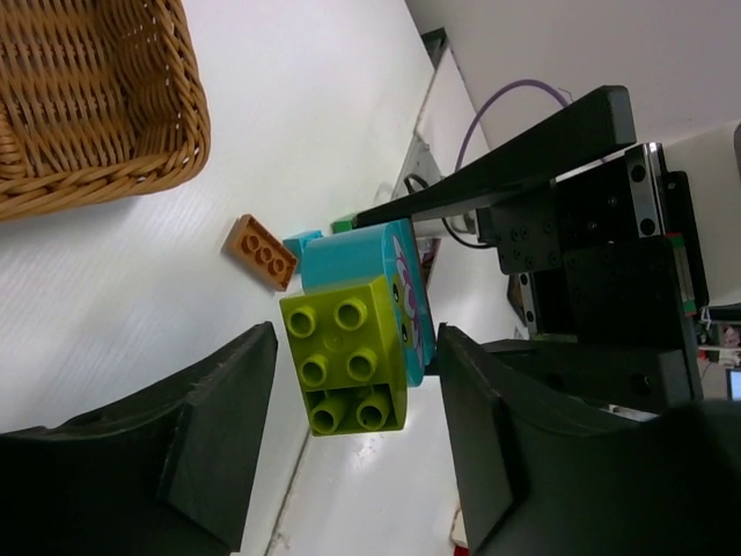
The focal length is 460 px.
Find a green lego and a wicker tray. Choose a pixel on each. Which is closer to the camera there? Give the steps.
Green lego: at (340, 327), depth ~ 13.5 cm
Wicker tray: at (104, 115), depth ~ 25.7 cm
Comparison: 13.5 < 25.7
Closer: green lego
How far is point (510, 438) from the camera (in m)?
0.076
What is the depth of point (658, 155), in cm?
16.2
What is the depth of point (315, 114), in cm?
43.3
